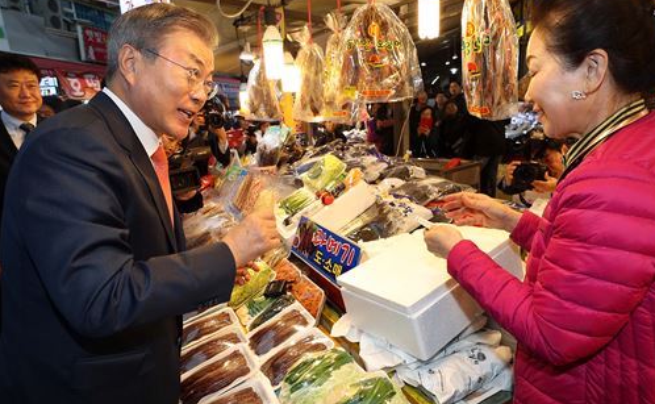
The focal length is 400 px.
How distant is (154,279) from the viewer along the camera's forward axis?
1051 millimetres

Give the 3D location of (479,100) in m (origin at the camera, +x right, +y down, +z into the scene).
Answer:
(0.83, -0.55, 2.11)

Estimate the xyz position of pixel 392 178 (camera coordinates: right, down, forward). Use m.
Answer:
(0.44, -0.16, 2.65)

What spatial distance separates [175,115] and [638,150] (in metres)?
1.34

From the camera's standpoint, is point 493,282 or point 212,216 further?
point 212,216

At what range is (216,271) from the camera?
1140 mm

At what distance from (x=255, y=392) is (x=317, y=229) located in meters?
0.80

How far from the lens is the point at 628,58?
2.99 ft

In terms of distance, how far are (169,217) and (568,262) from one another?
1.18 m

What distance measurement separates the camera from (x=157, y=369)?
132cm

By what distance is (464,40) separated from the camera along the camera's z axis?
206 centimetres

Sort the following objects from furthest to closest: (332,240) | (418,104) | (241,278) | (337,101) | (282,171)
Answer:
(418,104) → (282,171) → (337,101) → (241,278) → (332,240)

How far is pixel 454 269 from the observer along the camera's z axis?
114 cm

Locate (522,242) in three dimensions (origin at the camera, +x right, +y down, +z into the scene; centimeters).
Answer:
(75, 16, 146)

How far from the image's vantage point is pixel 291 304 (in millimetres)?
2039

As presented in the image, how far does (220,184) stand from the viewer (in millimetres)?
3776

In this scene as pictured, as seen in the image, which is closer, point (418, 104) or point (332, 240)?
point (332, 240)

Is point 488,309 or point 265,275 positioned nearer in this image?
point 488,309

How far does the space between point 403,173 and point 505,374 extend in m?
1.57

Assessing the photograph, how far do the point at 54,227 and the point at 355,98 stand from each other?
2000mm

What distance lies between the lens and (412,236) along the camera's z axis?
1788mm

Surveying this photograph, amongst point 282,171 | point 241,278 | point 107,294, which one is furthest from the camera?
point 282,171

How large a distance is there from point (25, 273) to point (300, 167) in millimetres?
2196
